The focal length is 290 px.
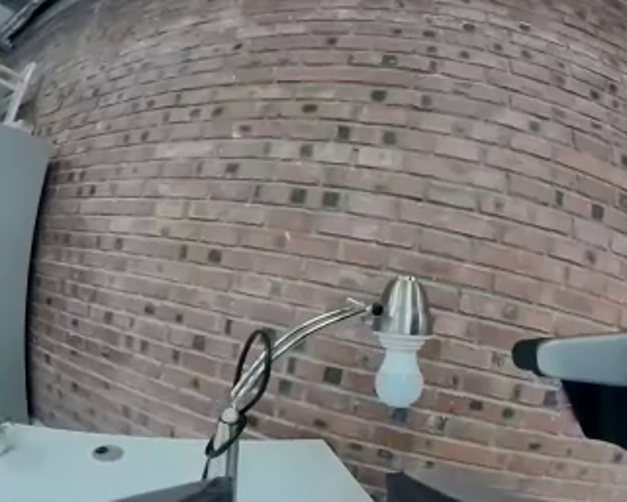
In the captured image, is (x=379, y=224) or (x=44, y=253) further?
(x=44, y=253)

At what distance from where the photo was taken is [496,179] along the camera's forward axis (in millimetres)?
658

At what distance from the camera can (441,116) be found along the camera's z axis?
71.1 centimetres

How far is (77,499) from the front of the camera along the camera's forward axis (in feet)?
0.86

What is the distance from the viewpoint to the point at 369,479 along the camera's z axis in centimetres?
58.4

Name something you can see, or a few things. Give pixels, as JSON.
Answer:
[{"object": "lamp", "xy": [240, 422]}]

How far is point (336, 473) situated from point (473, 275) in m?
0.53

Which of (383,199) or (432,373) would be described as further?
(383,199)

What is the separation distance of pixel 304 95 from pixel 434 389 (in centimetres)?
81.3

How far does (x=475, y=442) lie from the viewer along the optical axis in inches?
21.77

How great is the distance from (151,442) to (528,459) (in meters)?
0.89

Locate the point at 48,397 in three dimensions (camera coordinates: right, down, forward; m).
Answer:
(-1.099, 0.518, 0.859)

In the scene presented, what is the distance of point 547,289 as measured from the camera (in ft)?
1.93

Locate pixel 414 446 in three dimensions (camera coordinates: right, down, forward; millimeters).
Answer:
(250, 455, 581)

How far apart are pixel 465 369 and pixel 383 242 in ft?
1.16

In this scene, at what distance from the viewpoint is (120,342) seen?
802 millimetres

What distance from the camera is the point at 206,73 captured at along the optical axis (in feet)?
2.90

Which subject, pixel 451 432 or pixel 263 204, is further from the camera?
pixel 263 204
